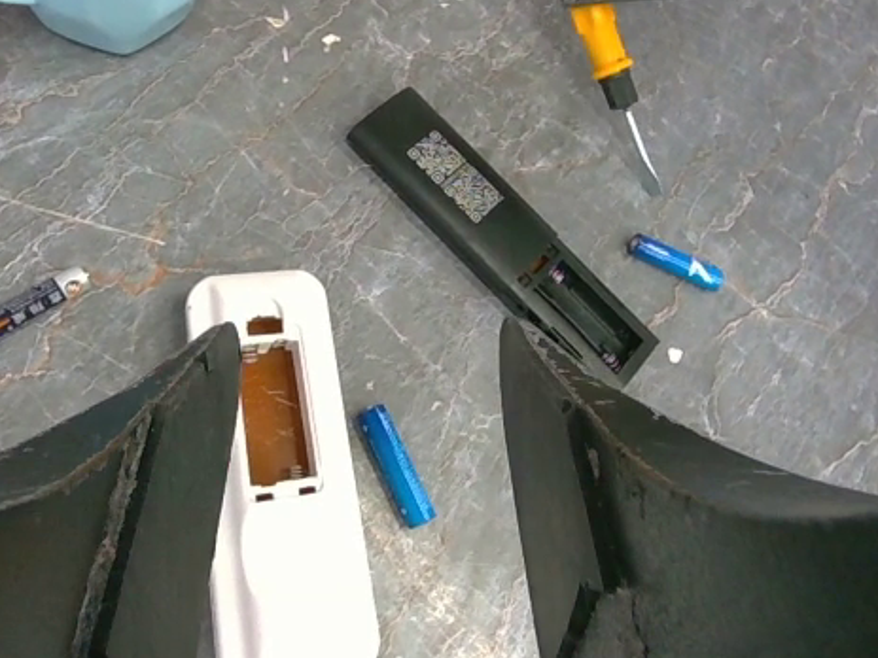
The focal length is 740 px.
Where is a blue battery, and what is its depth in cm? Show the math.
Pixel: (394, 464)
Opposite edges: (368, 409), (423, 525)
Size in pixels = √((423 − 368)² + (525 − 409)²) = 128 px
Real size ≈ 4.3 cm
Distance = focal length × real size / size in pixels = 740 × 4.3 / 128 = 24.9 cm
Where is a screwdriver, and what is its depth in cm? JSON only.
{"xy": [597, 23], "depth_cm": 33.3}
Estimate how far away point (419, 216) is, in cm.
30.6
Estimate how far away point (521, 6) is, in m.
0.37
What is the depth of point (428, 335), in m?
0.29
